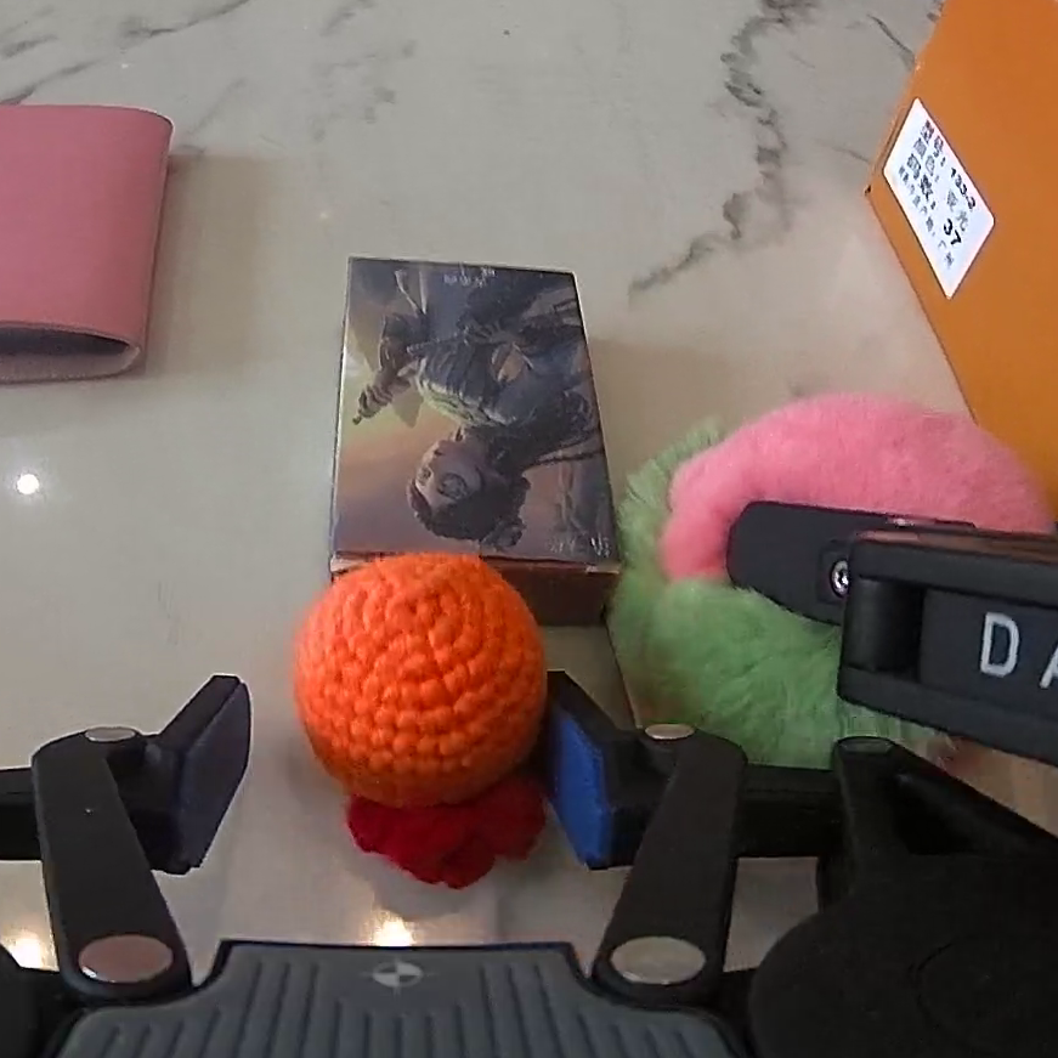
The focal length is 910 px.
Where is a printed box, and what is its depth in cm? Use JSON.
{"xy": [473, 411], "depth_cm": 18.6}
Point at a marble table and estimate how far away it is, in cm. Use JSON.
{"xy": [452, 71], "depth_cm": 32.0}
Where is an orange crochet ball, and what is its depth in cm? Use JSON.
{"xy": [422, 680], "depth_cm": 12.3}
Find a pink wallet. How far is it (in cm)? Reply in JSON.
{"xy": [27, 253], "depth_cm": 21.3}
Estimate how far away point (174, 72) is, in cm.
31.0
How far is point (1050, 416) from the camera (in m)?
0.192
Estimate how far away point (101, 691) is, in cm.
16.9
